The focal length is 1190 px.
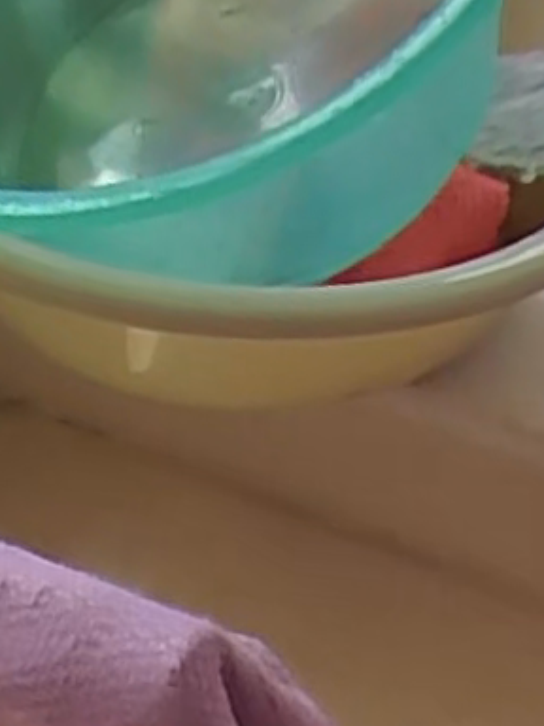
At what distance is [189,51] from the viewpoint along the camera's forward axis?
1.920ft

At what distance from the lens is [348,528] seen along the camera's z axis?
1.908 feet

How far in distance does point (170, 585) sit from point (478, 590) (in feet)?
0.541

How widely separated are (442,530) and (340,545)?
0.057 meters

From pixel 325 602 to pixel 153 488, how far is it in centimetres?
10.6

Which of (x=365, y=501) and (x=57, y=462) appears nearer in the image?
(x=365, y=501)

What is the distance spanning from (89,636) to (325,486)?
1.216 feet

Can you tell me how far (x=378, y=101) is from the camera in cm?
35.5

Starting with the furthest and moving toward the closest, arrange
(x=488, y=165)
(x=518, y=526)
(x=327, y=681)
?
(x=327, y=681) > (x=518, y=526) > (x=488, y=165)

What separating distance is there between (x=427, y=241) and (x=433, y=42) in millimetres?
117

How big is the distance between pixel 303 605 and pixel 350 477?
0.239 feet

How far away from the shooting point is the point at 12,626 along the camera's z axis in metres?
0.218

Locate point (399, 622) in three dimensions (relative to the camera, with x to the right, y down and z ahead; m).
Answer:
(0.062, 0.126, 0.572)

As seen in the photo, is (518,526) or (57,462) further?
(57,462)

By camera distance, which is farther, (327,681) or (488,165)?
(327,681)

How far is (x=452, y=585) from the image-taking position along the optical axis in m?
0.556

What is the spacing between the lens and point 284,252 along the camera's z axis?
0.424 meters

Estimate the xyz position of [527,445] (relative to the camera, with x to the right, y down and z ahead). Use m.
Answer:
(0.105, 0.034, 0.487)

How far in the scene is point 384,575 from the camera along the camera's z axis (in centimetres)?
57.4

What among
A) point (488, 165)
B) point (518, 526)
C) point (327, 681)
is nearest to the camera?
point (488, 165)

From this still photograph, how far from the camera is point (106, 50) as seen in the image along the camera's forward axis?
57.8 centimetres

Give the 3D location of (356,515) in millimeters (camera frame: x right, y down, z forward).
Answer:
(41, 74, 577)

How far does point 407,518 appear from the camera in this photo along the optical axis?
561 millimetres
